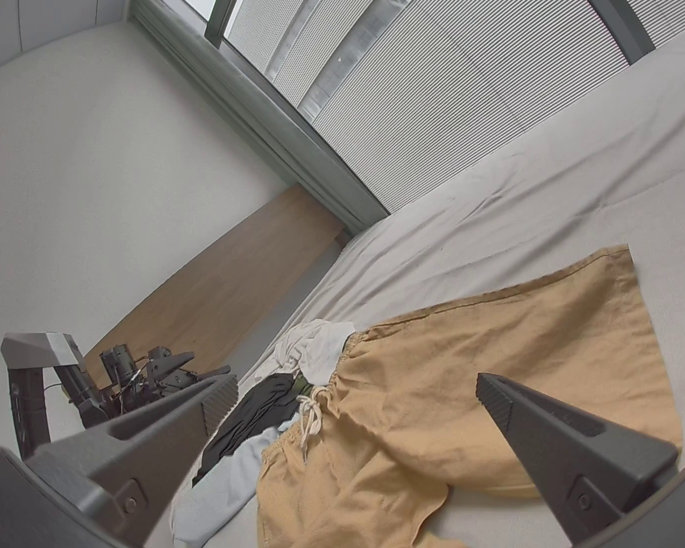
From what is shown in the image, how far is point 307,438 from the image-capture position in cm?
37.4

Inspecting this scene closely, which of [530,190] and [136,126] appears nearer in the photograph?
[530,190]

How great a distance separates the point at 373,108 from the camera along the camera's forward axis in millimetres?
1064

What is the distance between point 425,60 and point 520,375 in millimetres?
1133

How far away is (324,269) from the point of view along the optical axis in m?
1.38

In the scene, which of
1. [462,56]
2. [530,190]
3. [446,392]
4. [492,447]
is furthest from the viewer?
[462,56]

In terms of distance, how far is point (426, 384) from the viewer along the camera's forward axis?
266 mm

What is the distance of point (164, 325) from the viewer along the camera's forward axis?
34.99 inches

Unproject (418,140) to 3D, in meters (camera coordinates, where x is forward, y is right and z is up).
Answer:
(1.049, 0.346, 0.603)

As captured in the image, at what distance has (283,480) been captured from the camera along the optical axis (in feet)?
1.12

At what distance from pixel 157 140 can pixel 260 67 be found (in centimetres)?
72.4

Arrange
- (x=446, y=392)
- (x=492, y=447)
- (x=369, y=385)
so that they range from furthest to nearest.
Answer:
(x=369, y=385), (x=446, y=392), (x=492, y=447)

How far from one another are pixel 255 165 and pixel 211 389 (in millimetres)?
1534

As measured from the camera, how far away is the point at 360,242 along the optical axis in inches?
48.97

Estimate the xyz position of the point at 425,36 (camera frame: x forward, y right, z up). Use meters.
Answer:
(0.730, 0.320, 0.923)

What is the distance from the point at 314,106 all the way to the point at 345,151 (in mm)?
304

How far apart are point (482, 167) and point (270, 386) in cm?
92.6

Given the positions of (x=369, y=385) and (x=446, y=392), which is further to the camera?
(x=369, y=385)

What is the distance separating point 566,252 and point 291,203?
1.30 meters

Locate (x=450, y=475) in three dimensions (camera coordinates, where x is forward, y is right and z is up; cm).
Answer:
(16.9, 8.3, -16.4)

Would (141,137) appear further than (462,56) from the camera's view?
Yes

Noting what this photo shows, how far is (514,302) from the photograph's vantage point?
272 mm

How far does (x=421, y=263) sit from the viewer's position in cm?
57.5
